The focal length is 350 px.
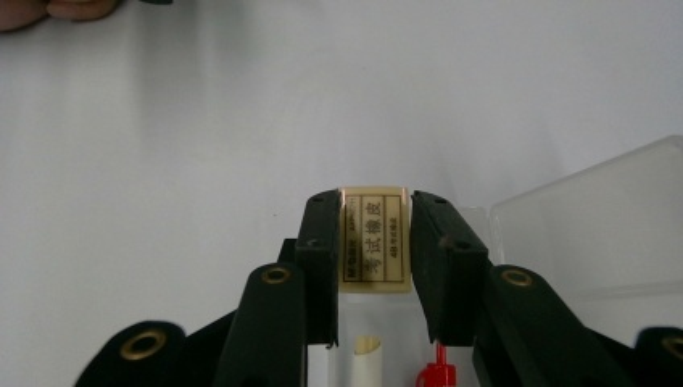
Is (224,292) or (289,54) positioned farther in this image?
(289,54)

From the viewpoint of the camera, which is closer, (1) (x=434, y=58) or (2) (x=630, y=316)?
(2) (x=630, y=316)

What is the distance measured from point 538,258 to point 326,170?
4.22 inches

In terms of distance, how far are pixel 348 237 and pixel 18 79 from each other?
24.4 cm

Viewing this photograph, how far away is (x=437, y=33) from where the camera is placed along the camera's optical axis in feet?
0.745

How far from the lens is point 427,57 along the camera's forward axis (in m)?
0.219

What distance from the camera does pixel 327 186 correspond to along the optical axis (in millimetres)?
185

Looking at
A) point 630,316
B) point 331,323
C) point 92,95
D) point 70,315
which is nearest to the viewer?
point 331,323

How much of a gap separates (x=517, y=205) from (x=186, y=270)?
159 millimetres

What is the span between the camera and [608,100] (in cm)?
20.8

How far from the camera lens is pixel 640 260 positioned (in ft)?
0.332

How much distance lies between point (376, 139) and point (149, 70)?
0.145 metres

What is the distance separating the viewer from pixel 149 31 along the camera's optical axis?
22.4 cm

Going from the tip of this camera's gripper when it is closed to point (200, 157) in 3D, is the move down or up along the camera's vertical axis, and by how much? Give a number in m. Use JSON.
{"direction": "up", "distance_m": 0.026}

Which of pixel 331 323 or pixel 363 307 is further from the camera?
pixel 363 307

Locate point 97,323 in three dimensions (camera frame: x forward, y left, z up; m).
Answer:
(0.159, 0.112, -0.060)

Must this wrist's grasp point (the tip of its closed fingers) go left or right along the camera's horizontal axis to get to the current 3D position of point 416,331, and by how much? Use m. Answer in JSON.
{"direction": "right", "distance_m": 0.025}

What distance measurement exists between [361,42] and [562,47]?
0.130 meters

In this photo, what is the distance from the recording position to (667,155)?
0.098m

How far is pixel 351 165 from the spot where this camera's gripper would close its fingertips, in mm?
80

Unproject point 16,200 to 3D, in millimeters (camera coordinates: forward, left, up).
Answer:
(181, 169, -4)

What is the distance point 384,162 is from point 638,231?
0.113 metres

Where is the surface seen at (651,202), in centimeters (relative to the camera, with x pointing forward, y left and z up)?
(10.0, -8.9, -0.3)

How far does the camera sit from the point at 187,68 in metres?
0.214

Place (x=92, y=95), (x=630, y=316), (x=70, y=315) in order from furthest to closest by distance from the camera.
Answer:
(x=92, y=95), (x=70, y=315), (x=630, y=316)

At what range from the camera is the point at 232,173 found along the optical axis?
0.187 metres

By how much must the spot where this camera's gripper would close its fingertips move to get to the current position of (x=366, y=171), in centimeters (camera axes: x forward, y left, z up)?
(7.6, -0.5, 1.8)
